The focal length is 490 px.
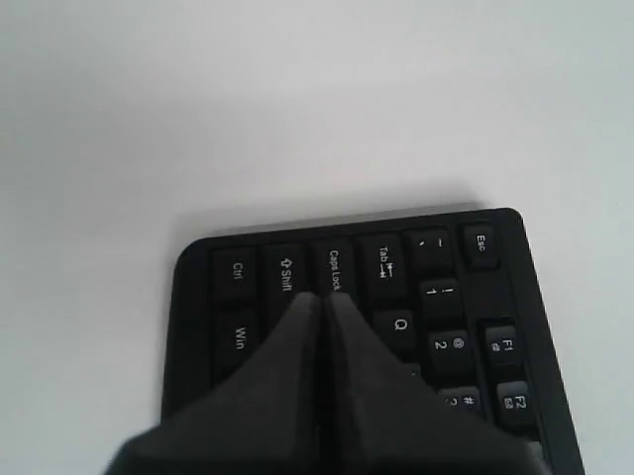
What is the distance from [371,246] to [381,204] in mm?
32

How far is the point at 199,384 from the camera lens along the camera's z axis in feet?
0.578

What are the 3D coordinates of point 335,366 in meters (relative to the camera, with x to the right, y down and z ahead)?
(0.003, 0.025, 0.083)

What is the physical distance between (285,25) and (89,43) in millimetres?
96

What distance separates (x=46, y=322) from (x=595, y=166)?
243mm

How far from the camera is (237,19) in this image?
0.244m

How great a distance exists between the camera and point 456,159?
8.71 inches

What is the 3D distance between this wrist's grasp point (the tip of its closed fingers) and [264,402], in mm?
53

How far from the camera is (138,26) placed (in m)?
0.242

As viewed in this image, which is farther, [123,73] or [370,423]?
[123,73]

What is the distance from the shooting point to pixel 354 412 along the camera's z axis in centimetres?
6.5

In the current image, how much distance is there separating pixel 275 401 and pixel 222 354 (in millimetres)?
115

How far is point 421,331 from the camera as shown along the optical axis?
179 mm

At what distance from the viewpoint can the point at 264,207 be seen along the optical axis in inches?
8.41

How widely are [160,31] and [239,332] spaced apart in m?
0.156

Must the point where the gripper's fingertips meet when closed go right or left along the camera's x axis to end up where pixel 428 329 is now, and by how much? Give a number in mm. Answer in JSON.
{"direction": "right", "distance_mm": 40}

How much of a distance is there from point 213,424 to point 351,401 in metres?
0.019

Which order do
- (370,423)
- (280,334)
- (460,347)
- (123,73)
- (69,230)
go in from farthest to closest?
(123,73) → (69,230) → (460,347) → (280,334) → (370,423)

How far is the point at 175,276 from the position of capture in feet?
0.633

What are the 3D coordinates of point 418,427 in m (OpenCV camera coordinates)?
(0.013, 0.026, 0.061)

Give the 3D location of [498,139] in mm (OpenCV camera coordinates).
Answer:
(84, -36, 225)

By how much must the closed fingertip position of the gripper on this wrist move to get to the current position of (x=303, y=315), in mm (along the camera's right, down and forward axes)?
(-4, -13, -19)

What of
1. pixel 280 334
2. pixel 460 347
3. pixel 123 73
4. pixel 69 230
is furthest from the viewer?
pixel 123 73

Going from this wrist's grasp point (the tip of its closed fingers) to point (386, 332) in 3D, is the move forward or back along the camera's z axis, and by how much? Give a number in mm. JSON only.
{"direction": "forward", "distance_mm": 58}

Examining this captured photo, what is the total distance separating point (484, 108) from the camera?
230 mm

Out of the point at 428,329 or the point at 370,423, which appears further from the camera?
the point at 428,329
